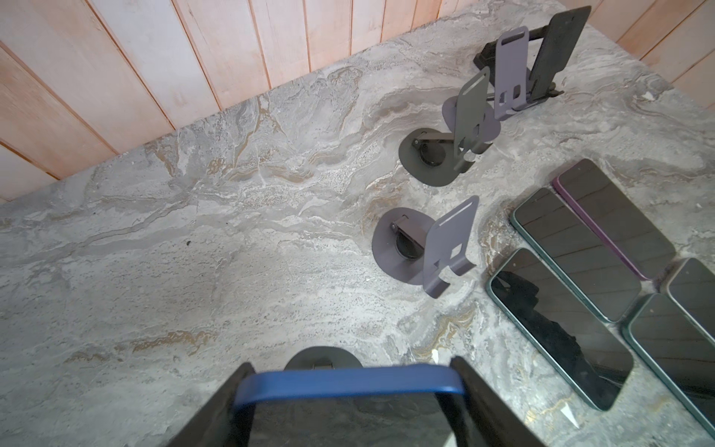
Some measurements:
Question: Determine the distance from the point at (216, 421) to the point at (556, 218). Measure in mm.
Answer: 366 mm

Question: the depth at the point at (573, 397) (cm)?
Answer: 23.7 cm

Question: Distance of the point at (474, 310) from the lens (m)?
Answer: 0.257 m

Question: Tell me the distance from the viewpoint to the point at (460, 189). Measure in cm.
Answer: 30.7 cm

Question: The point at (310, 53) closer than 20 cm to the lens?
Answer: no

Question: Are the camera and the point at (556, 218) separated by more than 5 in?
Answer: yes

